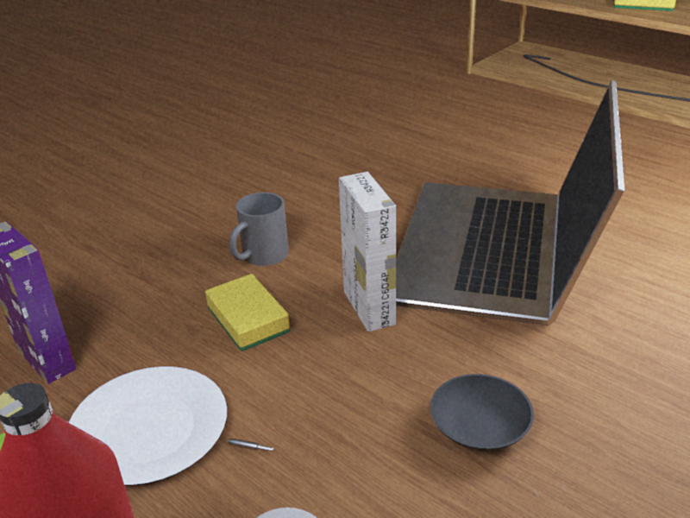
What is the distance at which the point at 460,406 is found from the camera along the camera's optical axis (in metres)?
0.878

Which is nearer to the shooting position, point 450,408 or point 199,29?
point 450,408

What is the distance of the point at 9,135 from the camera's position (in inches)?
61.64

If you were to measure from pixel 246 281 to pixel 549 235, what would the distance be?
466 millimetres

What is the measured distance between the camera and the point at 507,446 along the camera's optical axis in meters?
0.804

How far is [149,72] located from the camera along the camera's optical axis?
1842 mm

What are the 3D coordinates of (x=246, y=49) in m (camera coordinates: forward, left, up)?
(1.958, 0.255, 0.540)

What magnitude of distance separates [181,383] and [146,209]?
0.465 m

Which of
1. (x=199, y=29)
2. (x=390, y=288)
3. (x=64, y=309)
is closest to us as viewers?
(x=390, y=288)

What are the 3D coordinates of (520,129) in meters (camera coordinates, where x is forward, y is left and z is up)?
(1.499, -0.347, 0.255)

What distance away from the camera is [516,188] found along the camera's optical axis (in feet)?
4.282

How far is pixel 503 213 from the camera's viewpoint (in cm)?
121.3

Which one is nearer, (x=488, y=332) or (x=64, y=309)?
(x=488, y=332)

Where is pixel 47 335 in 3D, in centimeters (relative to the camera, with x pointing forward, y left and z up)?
(91.2, 35.8, -9.2)

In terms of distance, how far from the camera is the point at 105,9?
2.318 metres

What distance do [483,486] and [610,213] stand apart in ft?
1.139

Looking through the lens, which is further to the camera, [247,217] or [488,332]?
[247,217]

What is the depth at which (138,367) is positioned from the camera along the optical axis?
962mm

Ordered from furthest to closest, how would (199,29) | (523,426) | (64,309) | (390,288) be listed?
(199,29) → (64,309) → (390,288) → (523,426)

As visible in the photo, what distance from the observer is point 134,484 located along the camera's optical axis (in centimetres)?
80.8

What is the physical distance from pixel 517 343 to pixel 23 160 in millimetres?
1023

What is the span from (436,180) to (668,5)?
59.4 centimetres

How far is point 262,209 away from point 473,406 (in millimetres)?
465
